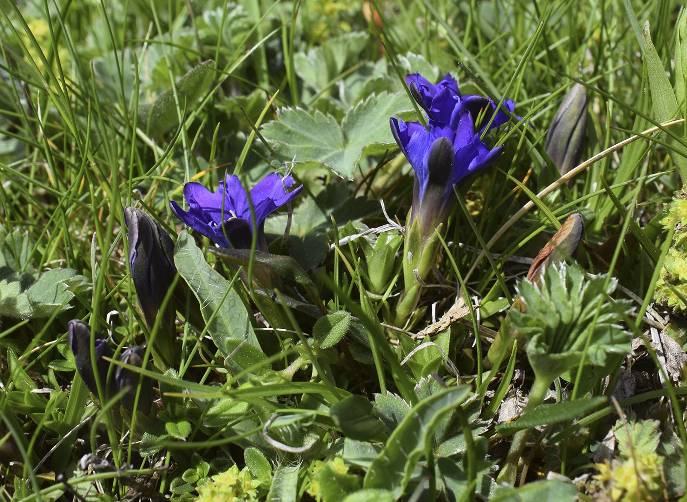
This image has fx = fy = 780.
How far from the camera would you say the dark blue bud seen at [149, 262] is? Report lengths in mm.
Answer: 157 mm
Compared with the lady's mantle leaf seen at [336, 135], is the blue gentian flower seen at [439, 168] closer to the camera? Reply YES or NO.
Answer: YES
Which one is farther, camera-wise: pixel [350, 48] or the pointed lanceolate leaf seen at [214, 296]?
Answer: pixel [350, 48]
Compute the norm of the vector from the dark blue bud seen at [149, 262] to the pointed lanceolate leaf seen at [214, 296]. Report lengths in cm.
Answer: 1.6 cm
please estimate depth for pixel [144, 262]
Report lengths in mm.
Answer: 157 mm
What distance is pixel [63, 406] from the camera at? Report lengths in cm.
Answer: 16.2 cm
